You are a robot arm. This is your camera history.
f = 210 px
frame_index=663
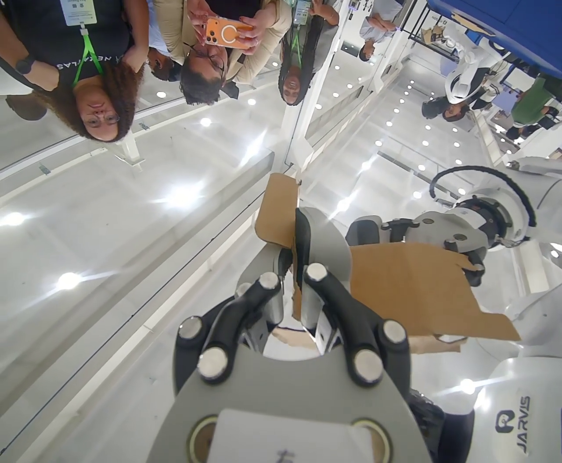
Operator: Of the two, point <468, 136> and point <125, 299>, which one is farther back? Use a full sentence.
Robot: Measured from the camera, the farther of point <468, 136> and point <125, 299> is point <468, 136>.
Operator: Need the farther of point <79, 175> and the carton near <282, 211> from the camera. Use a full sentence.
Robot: Checking point <79, 175> against the carton near <282, 211>, the farther from the camera turns out to be point <79, 175>.
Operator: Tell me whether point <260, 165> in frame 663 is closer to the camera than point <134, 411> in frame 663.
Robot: Nope.
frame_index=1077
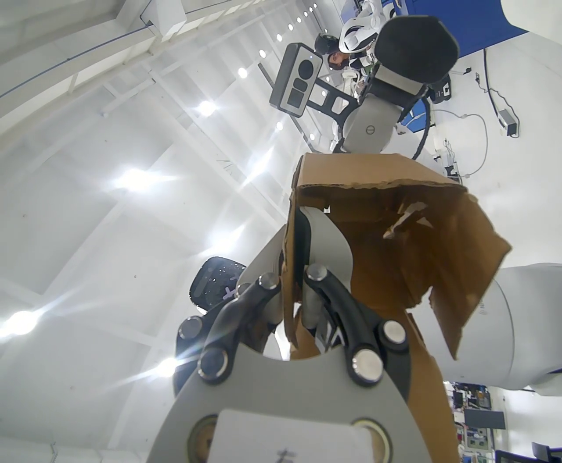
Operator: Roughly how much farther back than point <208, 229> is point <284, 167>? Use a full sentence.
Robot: The depth gap between point <208, 229> and the farther point <284, 167> is 5.3 ft.
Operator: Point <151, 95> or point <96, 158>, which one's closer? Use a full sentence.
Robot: For point <96, 158> versus point <151, 95>, closer to the camera is point <96, 158>.
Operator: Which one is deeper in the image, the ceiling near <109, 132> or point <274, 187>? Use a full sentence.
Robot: Out of point <274, 187> and the ceiling near <109, 132>, the one further from the camera is point <274, 187>.
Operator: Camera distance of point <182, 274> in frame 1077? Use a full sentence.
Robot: Point <182, 274> in frame 1077 is at a depth of 11.2 ft.
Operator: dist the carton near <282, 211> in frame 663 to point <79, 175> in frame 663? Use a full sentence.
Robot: Point <79, 175> in frame 663 lies at a distance from the carton near <282, 211> in frame 663 of about 15.1 ft.
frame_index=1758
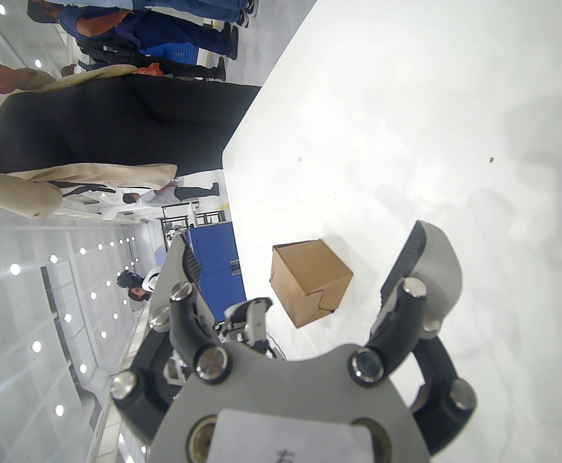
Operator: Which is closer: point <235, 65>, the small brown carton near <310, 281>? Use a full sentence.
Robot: Checking point <235, 65> against the small brown carton near <310, 281>, the one with less depth is the small brown carton near <310, 281>.
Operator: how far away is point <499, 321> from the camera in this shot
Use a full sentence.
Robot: From where the picture was taken, point <499, 321> is about 0.5 ft away.
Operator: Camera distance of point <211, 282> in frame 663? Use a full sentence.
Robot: The camera depth at point <211, 282> in frame 663 is 12.9 ft.
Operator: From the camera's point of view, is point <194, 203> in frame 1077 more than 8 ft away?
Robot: Yep.
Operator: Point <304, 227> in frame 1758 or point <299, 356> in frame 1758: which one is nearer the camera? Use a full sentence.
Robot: When point <304, 227> in frame 1758 and point <299, 356> in frame 1758 are compared by distance to the camera, the closer is point <304, 227> in frame 1758.
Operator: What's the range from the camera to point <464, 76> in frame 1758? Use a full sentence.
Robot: The distance from the camera to point <464, 76> in frame 1758 is 0.5 ft.
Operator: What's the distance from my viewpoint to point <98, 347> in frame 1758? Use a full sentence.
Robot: The camera is separated from point <98, 347> in frame 1758 by 13.8 ft.
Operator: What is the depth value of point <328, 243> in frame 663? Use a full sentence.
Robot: The z-distance from the camera to point <328, 243> in frame 663 is 0.3 ft.
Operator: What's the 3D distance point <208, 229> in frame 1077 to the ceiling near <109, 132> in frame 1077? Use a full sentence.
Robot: The straight-line distance between point <208, 229> in frame 1077 and the ceiling near <109, 132> in frame 1077 is 6.9 ft.
